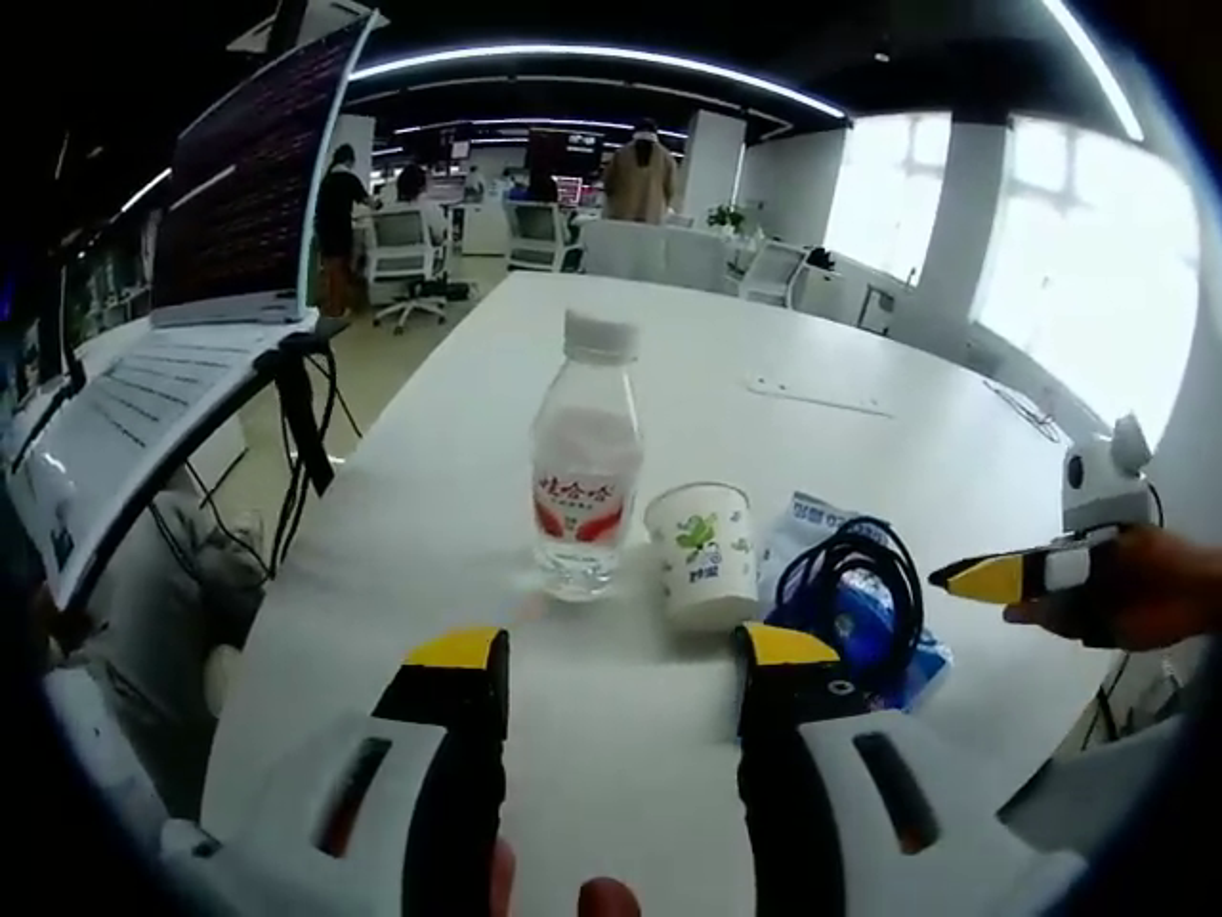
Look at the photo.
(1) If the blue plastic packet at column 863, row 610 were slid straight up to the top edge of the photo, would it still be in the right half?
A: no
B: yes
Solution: B
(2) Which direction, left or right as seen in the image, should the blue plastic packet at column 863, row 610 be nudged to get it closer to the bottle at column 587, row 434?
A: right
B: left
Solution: B
